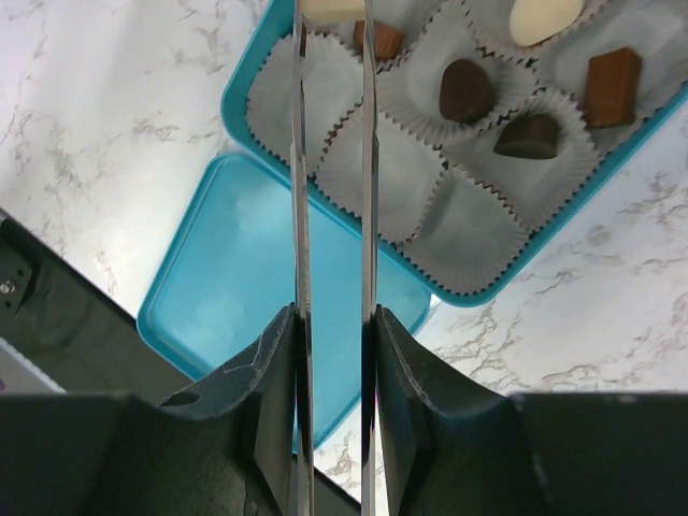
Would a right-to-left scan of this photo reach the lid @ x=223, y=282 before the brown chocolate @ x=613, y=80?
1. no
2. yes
1.
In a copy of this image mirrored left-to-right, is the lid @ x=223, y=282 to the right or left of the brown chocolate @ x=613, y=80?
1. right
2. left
1.
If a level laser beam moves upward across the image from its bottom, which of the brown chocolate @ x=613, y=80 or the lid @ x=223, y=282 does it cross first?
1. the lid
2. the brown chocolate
1.
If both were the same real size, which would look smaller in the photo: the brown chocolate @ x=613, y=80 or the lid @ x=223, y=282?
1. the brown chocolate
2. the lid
2.
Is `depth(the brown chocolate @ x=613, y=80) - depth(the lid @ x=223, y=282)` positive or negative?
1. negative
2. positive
1.
